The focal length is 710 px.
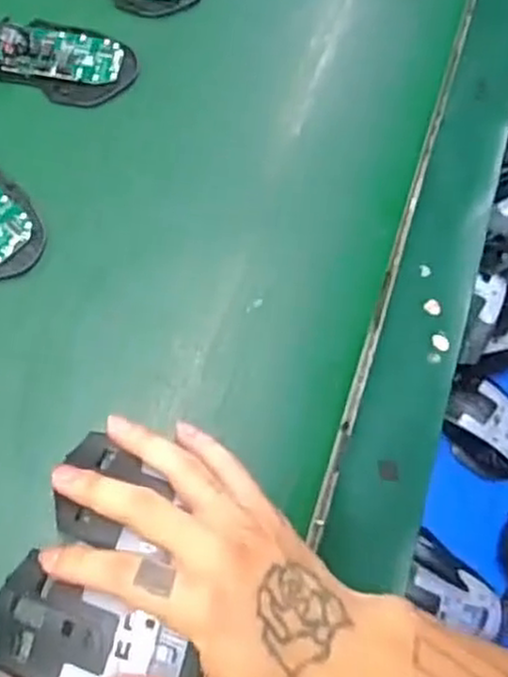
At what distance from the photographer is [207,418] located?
608 millimetres

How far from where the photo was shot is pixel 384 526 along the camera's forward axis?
0.42 meters

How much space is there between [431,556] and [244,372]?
0.20 m

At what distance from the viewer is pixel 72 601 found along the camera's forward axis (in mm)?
353

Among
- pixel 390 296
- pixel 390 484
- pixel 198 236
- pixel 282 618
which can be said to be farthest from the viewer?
pixel 198 236

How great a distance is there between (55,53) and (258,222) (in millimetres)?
213

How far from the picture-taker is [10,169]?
0.49 m

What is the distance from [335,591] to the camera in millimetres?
362

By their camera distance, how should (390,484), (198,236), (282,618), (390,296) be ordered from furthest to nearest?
(198,236) → (390,296) → (390,484) → (282,618)

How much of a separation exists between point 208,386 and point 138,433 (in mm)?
228

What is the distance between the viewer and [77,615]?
0.35 m

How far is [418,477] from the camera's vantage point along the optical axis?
0.44 m

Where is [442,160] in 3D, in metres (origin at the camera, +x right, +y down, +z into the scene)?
(0.134, -0.129, 0.517)

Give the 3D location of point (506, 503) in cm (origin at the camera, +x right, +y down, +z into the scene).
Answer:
(21.7, 13.9, 68.8)

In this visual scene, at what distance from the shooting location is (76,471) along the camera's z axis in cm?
36.6

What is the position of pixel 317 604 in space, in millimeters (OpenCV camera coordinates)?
(26, 118, 353)

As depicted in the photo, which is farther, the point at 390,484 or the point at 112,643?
the point at 390,484

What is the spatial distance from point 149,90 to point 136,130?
0.105 ft

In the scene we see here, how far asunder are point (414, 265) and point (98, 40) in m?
0.29

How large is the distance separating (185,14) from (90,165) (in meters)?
0.15

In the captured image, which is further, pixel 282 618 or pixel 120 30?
pixel 120 30

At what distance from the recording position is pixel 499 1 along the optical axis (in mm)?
582
